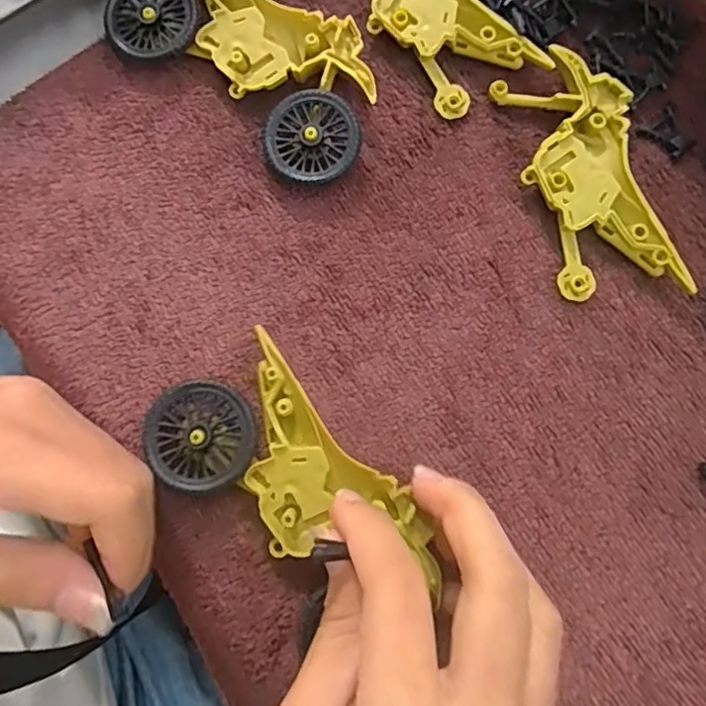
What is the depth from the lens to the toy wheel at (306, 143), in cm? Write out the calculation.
Edges: (262, 136), (361, 136)
Actual size parallel to the image plane: about 3.9 cm
Apparent size = 361 - 262 = 99 px
Focal length: about 600 px
Distance = focal length * actual size / apparent size = 600 * 3.9 / 99 = 23.6 cm
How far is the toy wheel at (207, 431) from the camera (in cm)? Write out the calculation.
Edges: (142, 437), (257, 437)
Actual size parallel to the image plane: about 4.1 cm
Apparent size = 257 - 142 = 115 px
Distance = focal length * actual size / apparent size = 600 * 4.1 / 115 = 21.4 cm
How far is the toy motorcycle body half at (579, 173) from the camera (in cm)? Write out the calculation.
Edges: (493, 83), (695, 293)
Actual size parallel to the image plane: about 11.6 cm
Apparent size = sqrt((695 - 493)^2 + (293 - 83)^2) = 291 px
Distance = focal length * actual size / apparent size = 600 * 11.6 / 291 = 23.9 cm
